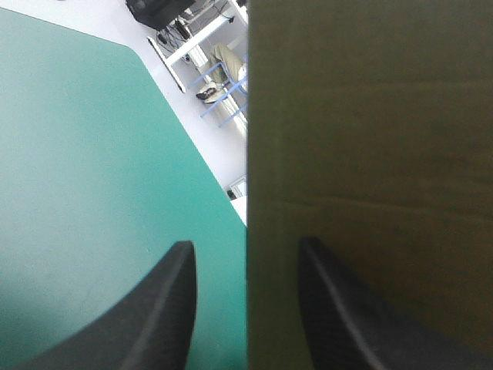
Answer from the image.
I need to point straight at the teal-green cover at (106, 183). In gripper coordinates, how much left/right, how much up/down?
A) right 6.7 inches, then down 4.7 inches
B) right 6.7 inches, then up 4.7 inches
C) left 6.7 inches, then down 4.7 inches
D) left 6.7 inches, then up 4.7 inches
C
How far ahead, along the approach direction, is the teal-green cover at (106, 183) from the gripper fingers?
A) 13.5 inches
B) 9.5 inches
A
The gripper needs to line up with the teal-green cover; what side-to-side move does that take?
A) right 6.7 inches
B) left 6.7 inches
B
